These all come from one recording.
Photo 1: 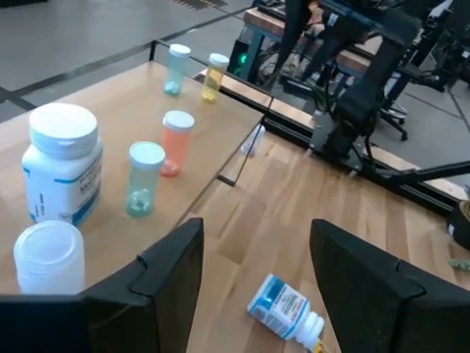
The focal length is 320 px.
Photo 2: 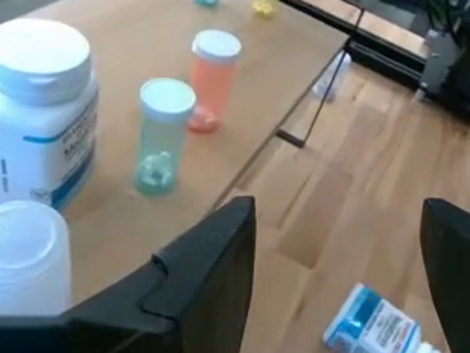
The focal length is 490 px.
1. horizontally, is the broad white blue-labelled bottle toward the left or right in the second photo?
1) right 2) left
2
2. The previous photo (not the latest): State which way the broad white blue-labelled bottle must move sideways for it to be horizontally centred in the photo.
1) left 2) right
2
